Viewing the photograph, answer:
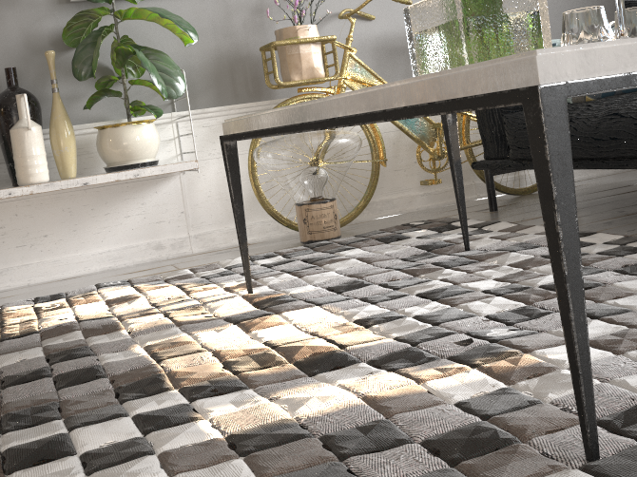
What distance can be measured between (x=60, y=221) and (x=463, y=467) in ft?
8.65

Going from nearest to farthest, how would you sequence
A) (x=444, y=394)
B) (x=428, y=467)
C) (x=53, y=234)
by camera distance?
1. (x=428, y=467)
2. (x=444, y=394)
3. (x=53, y=234)

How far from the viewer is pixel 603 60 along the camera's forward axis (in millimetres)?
986

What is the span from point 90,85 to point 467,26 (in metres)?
2.17

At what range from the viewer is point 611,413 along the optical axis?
1.16m

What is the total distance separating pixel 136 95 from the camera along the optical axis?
344 centimetres

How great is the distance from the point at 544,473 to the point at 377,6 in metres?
3.10

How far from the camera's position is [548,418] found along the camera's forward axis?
1.23m

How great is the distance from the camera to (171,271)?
315 cm

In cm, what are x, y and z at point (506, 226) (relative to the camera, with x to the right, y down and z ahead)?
(65, -4, 291)

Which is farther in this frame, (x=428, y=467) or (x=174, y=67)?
(x=174, y=67)

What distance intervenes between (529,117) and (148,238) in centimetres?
271

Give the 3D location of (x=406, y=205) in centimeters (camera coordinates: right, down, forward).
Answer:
(41, -15, 391)

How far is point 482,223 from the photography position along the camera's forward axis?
120 inches

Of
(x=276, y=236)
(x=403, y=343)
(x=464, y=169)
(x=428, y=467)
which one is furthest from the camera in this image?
(x=464, y=169)

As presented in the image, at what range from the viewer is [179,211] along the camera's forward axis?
3.54m

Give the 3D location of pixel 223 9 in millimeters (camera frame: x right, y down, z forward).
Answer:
(-408, -987, 3546)

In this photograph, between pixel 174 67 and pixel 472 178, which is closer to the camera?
pixel 174 67

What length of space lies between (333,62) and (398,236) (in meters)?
1.09

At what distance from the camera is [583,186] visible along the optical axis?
392 cm

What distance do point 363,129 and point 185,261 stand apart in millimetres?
949

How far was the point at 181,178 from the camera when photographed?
3.53 metres

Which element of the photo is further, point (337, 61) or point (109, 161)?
point (337, 61)
